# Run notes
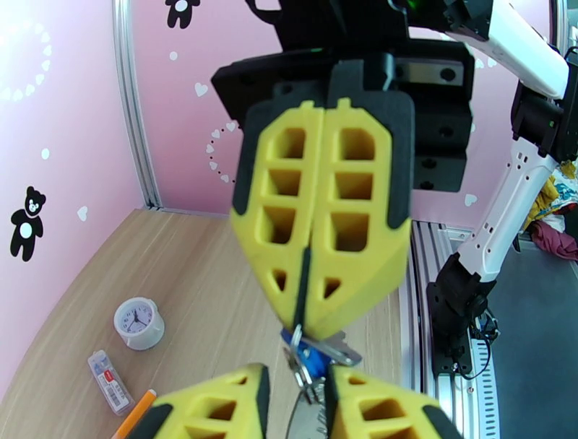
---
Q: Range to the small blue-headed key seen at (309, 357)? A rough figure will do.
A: The depth of the small blue-headed key seen at (309, 357) is 8 cm.
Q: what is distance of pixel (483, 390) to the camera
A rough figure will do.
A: Pixel (483, 390) has a depth from the camera of 35 cm.
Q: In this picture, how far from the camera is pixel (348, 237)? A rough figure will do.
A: From the lens, pixel (348, 237) is about 8 cm away.
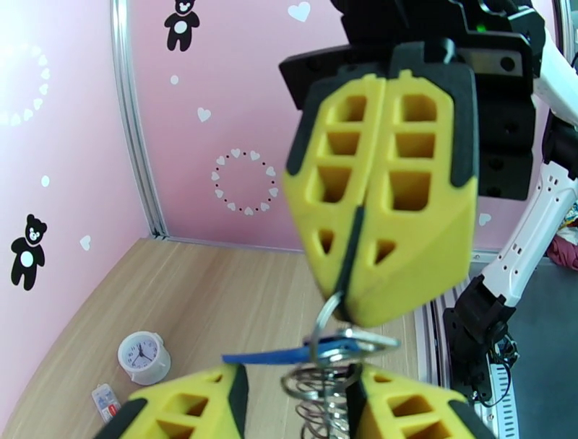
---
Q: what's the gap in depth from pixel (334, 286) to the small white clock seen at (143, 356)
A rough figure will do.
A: Along the optical axis, the small white clock seen at (143, 356) is offset behind pixel (334, 286) by 35 cm.
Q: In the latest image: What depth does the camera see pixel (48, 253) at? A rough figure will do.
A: The estimated depth of pixel (48, 253) from the camera is 46 cm.
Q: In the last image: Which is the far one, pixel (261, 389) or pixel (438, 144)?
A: As for pixel (261, 389) and pixel (438, 144), the farther away is pixel (261, 389).
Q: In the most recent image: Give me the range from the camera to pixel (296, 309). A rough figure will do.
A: The distance between the lens and pixel (296, 309) is 53 cm.
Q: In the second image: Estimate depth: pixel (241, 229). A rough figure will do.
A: The range from the camera to pixel (241, 229) is 78 cm.
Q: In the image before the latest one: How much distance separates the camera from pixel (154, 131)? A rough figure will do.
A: The range from the camera to pixel (154, 131) is 72 cm.
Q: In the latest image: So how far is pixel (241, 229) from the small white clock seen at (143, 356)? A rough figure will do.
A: A straight line from pixel (241, 229) to the small white clock seen at (143, 356) would be 44 cm long.
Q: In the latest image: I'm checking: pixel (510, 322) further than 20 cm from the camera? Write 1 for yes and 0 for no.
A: 1
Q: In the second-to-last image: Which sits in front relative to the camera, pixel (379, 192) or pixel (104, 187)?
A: Between pixel (379, 192) and pixel (104, 187), the lens is nearest to pixel (379, 192).
